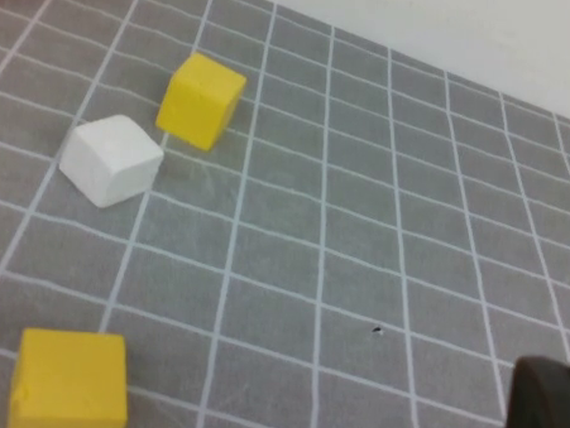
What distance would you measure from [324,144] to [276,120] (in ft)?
0.116

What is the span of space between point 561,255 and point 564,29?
20.6 centimetres

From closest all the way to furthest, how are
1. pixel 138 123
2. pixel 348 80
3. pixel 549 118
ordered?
pixel 138 123 → pixel 348 80 → pixel 549 118

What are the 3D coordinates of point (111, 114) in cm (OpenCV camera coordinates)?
(-10.0, -5.8, 44.1)

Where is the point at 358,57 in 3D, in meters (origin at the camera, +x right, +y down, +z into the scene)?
(0.058, -0.125, 0.613)

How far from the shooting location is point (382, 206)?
1.582ft

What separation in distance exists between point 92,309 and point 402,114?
12.41 inches

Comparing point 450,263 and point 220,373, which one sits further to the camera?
point 450,263

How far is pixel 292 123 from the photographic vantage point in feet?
1.671

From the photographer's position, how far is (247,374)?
1.141ft

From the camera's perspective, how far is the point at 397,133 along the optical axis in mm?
553

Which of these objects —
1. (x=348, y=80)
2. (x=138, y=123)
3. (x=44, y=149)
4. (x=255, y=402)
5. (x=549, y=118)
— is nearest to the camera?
(x=255, y=402)

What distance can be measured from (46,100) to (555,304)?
0.327 metres

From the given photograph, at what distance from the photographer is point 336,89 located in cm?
56.5

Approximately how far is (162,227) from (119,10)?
0.203 m

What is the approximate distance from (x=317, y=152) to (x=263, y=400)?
7.90 inches

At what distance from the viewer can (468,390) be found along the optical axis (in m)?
0.397

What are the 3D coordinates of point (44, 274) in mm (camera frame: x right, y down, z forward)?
(-108, 27, 342)

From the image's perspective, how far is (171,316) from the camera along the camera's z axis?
1.160 feet

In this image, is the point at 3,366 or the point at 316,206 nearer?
the point at 3,366

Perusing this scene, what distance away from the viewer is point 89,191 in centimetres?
38.0

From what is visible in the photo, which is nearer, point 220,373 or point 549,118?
point 220,373

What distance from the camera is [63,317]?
0.330 m
